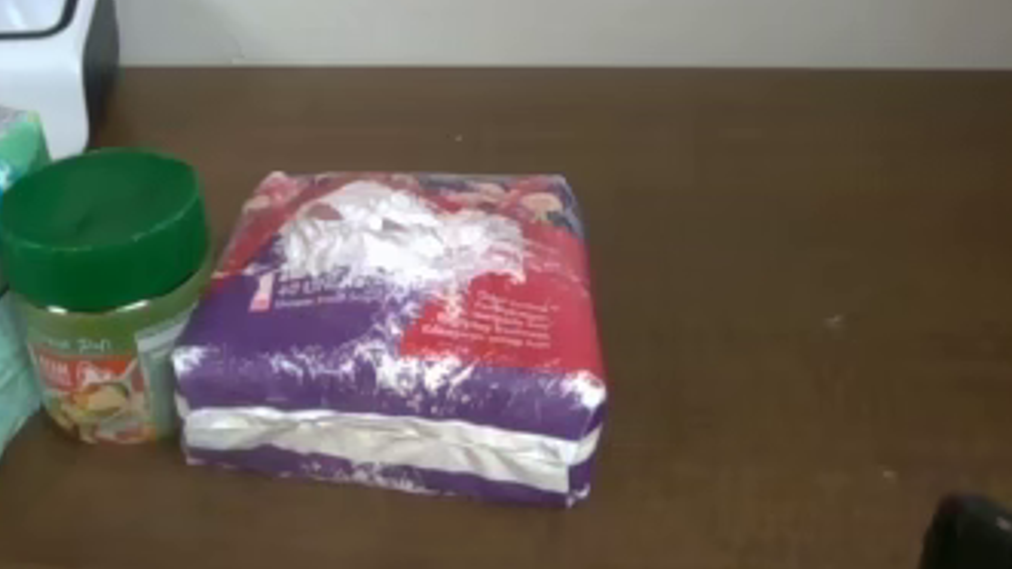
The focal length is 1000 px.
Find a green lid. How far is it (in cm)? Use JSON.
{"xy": [102, 224], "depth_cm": 31.1}
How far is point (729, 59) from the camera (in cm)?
62.4
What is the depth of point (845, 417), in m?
0.350
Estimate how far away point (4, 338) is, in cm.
34.1
